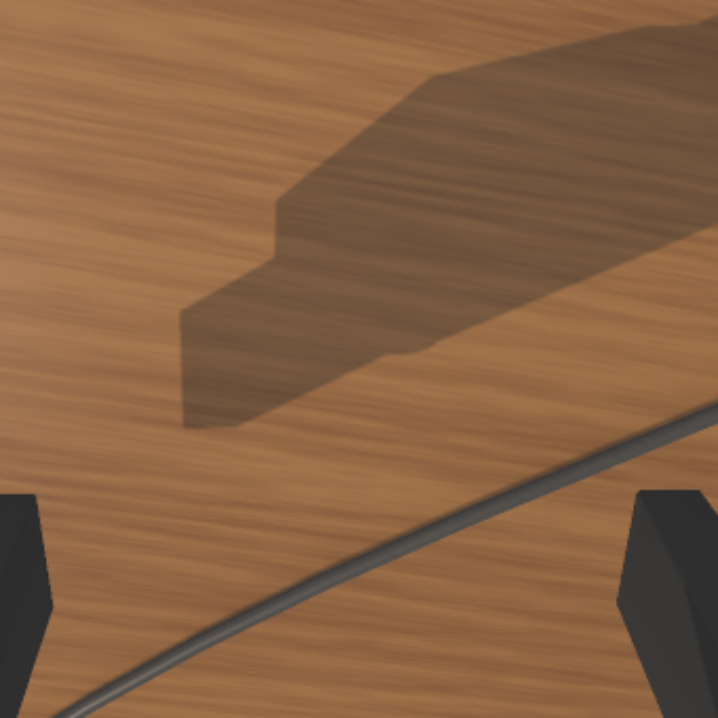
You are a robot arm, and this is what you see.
What lateral offset do the fingertips have to make up to be aligned with the spot at (x=231, y=486)? Report lengths in centimetres.

2 left

Would the hand remain short of the spot at (x=231, y=486) following a 5cm forward move along its axis?

nope

